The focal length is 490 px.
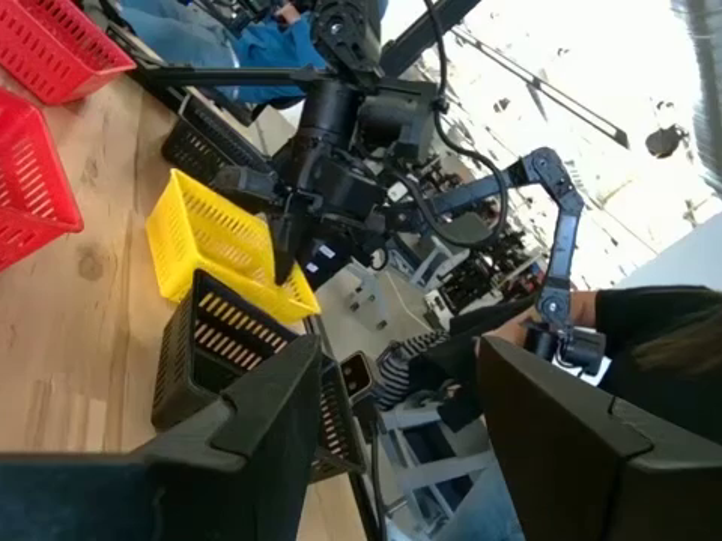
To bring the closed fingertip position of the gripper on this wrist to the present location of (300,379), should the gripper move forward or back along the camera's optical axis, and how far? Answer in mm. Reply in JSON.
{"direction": "back", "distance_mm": 27}

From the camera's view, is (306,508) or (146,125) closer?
(306,508)

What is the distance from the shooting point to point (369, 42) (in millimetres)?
474

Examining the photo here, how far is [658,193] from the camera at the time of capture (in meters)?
3.272

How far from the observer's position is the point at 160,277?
40.1cm

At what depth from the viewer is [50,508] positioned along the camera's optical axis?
0.035 metres

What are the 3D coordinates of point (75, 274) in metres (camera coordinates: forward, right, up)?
(0.329, -0.193, -0.003)

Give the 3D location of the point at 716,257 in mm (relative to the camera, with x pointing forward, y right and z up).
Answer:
(2923, 2166, 77)

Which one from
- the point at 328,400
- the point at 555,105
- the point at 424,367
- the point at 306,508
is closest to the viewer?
the point at 306,508

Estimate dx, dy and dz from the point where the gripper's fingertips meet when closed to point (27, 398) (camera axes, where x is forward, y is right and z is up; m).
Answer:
(0.136, -0.180, -0.045)

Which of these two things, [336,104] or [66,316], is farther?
[336,104]

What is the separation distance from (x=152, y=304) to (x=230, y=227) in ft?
0.460

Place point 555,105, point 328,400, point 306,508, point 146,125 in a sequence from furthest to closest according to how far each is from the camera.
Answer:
point 555,105 → point 146,125 → point 328,400 → point 306,508

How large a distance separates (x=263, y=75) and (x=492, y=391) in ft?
2.382

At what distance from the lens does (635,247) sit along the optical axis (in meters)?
3.385

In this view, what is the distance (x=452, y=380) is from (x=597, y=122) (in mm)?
2664

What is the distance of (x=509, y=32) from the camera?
370.3cm

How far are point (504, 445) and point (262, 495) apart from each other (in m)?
0.049

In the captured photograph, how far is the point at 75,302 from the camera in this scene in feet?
1.022

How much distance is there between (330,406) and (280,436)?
1.140 feet

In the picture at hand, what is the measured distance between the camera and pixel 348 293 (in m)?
3.587

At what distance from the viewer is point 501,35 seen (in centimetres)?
375.5

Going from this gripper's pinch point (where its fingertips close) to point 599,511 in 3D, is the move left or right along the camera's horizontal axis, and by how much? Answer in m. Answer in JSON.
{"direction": "right", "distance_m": 0.021}

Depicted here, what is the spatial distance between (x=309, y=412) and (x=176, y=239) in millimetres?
342

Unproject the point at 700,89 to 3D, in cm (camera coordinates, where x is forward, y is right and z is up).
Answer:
(275.3, 194.1, 103.7)

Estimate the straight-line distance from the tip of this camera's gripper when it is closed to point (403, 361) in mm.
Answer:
1612
